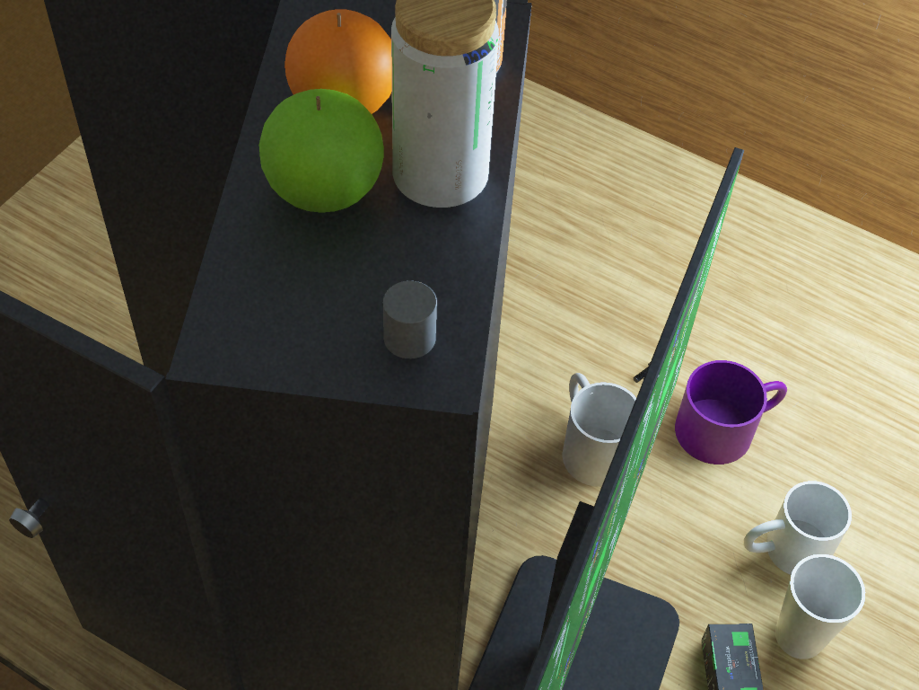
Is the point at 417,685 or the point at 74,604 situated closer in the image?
the point at 417,685

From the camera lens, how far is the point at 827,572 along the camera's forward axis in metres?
1.283

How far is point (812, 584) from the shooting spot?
51.26 inches

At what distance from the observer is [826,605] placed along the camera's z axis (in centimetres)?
131.4

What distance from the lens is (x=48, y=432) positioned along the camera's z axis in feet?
3.134

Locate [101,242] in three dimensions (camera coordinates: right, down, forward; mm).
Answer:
(-430, -124, 1604)

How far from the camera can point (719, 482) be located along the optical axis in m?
1.437

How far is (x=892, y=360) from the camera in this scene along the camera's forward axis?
5.053 feet

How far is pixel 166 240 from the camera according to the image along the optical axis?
50.47 inches

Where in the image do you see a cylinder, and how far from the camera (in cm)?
(409, 319), 80.2 cm

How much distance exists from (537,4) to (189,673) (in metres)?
0.934

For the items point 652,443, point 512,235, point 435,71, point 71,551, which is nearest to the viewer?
point 435,71

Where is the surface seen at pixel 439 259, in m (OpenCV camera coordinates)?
(-0.013, -0.056, 0.879)

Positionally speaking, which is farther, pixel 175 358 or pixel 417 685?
pixel 417 685

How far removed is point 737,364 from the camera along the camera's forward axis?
4.711ft

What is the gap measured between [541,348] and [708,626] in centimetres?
38.8

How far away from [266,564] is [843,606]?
1.945 ft

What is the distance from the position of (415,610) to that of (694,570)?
17.11 inches

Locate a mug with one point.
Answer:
(810,517)
